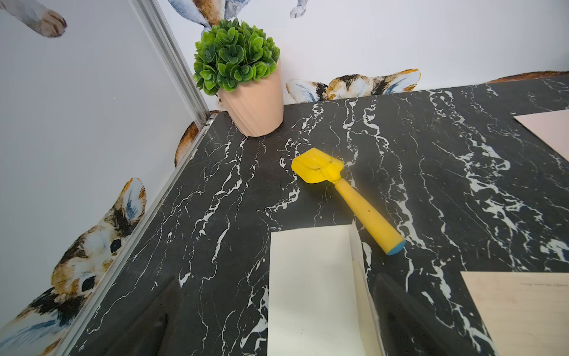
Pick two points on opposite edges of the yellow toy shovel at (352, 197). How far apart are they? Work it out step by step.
True size: about 18.7 cm
Edges: (303, 153), (404, 243)
Size in pixels = sqrt((404 - 303)^2 + (243 - 153)^2) = 135 px
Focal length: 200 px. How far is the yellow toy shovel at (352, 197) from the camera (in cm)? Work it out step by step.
Distance = focal length * true size / size in pixels = 200 * 18.7 / 135 = 27.7 cm
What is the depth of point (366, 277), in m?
0.219
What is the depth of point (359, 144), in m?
0.357
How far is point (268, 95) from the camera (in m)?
0.368
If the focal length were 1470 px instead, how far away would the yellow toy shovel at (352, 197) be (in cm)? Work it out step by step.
Distance = focal length * true size / size in pixels = 1470 * 18.7 / 135 = 203.6 cm
